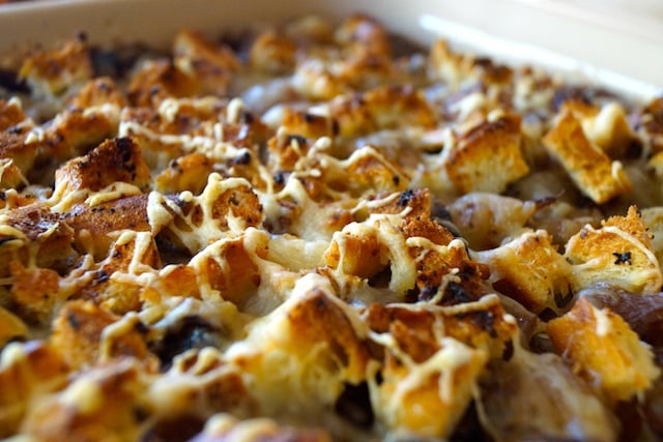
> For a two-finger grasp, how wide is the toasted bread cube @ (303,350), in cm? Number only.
2.6
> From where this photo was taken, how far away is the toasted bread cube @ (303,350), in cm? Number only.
23.8
